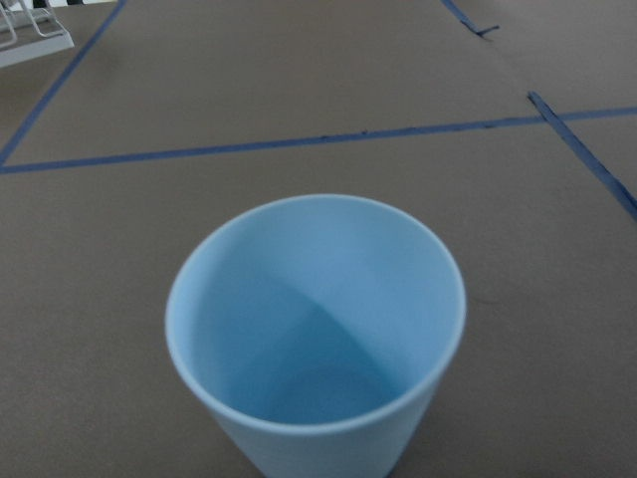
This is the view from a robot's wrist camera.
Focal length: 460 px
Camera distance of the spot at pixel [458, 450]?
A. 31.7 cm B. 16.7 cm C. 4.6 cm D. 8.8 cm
B
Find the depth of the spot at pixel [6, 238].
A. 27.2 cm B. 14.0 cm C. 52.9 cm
A
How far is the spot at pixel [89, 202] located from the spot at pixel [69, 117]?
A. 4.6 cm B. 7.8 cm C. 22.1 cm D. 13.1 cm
D
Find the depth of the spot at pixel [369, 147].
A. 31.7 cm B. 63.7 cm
A
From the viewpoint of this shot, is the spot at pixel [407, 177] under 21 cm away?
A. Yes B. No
B
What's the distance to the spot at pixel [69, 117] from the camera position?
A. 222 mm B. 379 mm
B
